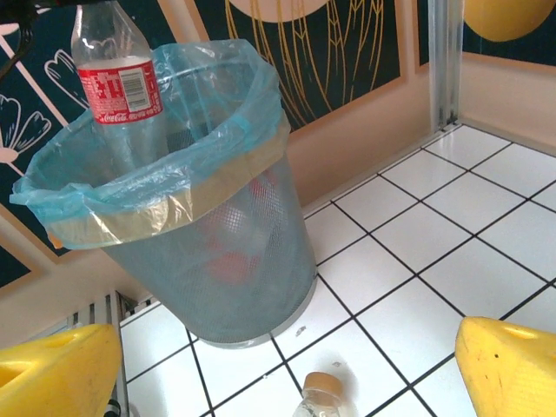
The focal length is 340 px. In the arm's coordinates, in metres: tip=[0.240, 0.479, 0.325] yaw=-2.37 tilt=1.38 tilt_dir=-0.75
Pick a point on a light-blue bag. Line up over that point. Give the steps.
Light-blue bag: pixel (213, 161)
Going straight down, the gripper lands: below the image
Error right in the image ≈ -0.058 m
Error up in the image ≈ 0.168 m
Image right, in the arm's axes = (cos(yaw), sin(yaw)) = (cos(-2.37), sin(-2.37)) = (-0.717, -0.697)
Image up, in the arm's axes = (-sin(yaw), cos(yaw)) = (0.697, -0.717)
Move = error right · image right + error up · image up = -0.058 · (-0.717, -0.697) + 0.168 · (0.697, -0.717) = (0.159, -0.080) m
New position = tip + move = (0.240, 0.479) + (0.159, -0.080) = (0.399, 0.399) m
Length of the move = √(0.159² + (-0.080)²) = 0.178 m
Already lined up (within 0.02 m)? 0.178 ≥ 0.02, so no
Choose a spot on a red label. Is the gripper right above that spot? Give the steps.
Red label: pixel (117, 85)
Going straight down, the gripper lands: below the image
Error right in the image ≈ -0.128 m
Error up in the image ≈ 0.230 m
Image right, in the arm's axes = (cos(yaw), sin(yaw)) = (cos(-2.37), sin(-2.37)) = (-0.717, -0.697)
Image up, in the arm's axes = (-sin(yaw), cos(yaw)) = (0.697, -0.717)
Move = error right · image right + error up · image up = -0.128 · (-0.717, -0.697) + 0.230 · (0.697, -0.717) = (0.252, -0.076) m
New position = tip + move = (0.240, 0.479) + (0.252, -0.076) = (0.492, 0.403) m
Length of the move = √(0.252² + (-0.076)²) = 0.263 m
Lined up (within 0.02 m)? 0.263 ≥ 0.02, so no
